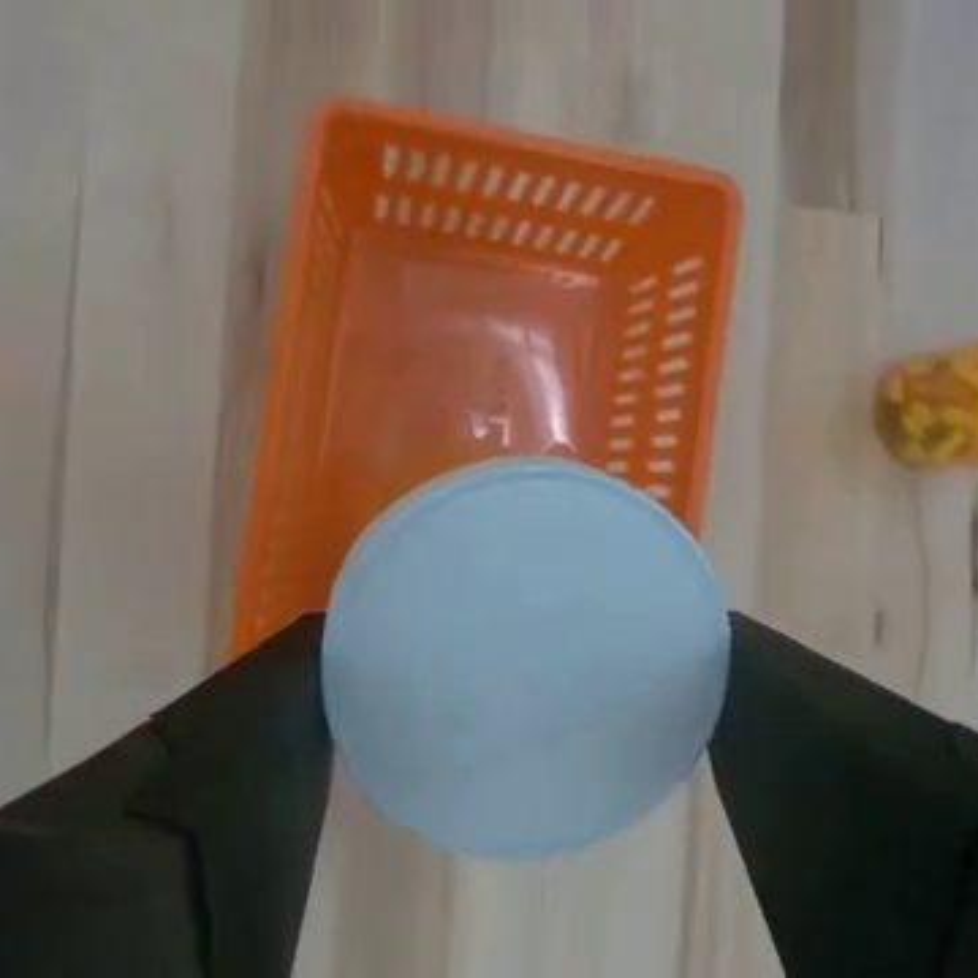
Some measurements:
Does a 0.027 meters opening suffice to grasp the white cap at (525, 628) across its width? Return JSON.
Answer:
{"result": false}
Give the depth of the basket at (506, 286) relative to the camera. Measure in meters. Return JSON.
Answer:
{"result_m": 0.276}
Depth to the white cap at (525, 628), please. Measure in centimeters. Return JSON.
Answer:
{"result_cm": 9.3}
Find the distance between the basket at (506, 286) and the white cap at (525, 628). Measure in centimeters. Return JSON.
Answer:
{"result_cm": 20.0}
